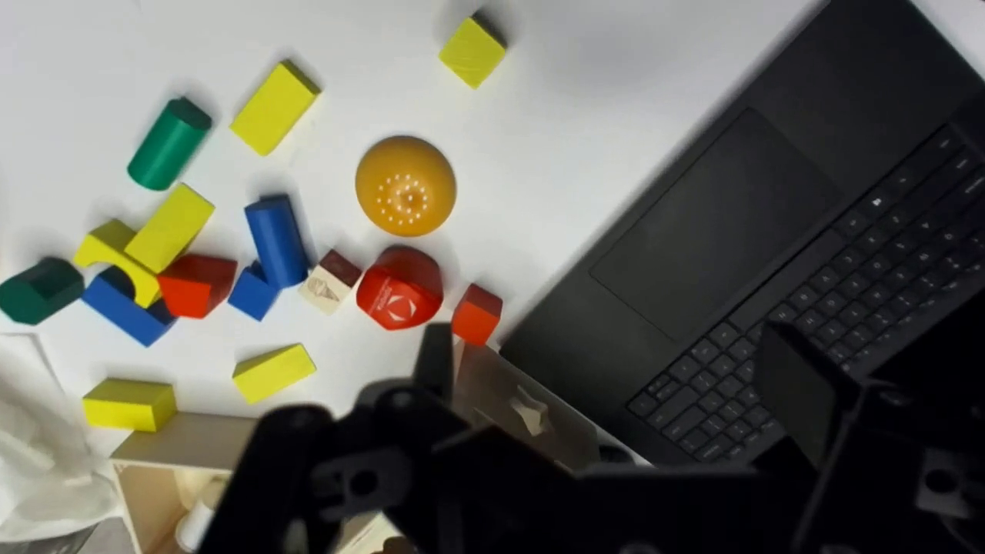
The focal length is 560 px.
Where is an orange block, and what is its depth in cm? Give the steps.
Location: (196, 278)
Edges: (189, 317), (200, 255)
Apparent size = √((200 - 189)² + (317 - 255)²) = 63 px
True size ≈ 4.8 cm
Distance from the camera = focal length × true size / apparent size = 560 × 4.8 / 63 = 42.7 cm
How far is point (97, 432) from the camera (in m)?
0.511
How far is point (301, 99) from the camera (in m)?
0.362
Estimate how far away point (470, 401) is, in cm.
36.6
